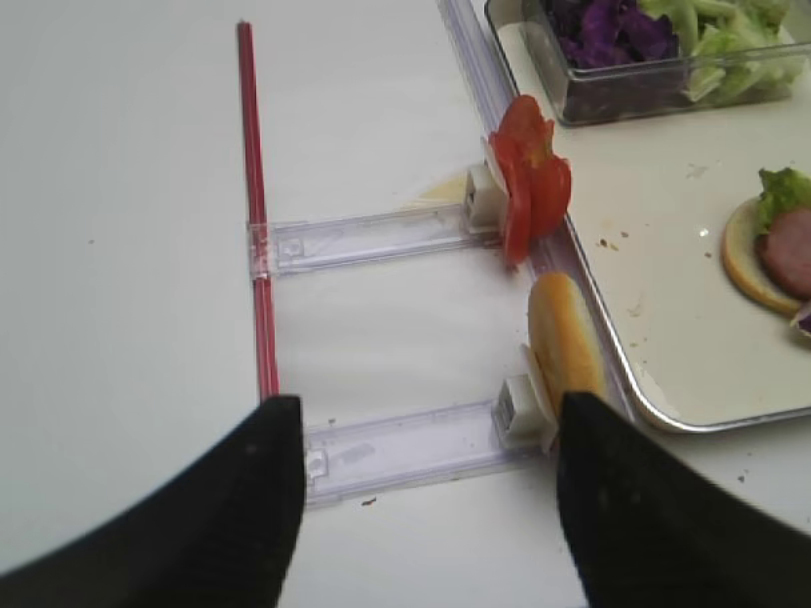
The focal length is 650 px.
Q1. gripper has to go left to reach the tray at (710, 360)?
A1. No.

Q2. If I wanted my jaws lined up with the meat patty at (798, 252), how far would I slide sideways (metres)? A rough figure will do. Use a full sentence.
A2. Measured left/right from the fingertips, the meat patty at (798, 252) sits 0.21 metres right.

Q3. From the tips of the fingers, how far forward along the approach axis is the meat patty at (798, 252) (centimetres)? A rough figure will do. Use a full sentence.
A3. The fingertips would draw level with the meat patty at (798, 252) after a forward move of 24 centimetres.

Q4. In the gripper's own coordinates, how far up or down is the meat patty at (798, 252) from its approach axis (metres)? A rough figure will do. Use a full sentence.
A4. In the gripper's own frame, the vertical correction needed to align with the meat patty at (798, 252) is 0.04 metres down.

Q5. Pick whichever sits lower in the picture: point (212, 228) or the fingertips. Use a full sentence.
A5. The fingertips are lower in the picture.

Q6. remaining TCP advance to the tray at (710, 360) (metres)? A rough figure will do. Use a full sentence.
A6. The forward distance from the fingertips along the tool axis to the tray at (710, 360) is 0.22 metres.

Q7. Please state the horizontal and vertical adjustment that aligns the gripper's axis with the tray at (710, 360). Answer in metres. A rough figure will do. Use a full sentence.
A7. Aligning the claw with the tray at (710, 360) in the gripper's own frame takes 0.16 metres right and 0.10 metres down.

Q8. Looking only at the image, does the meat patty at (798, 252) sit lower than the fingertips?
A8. No.

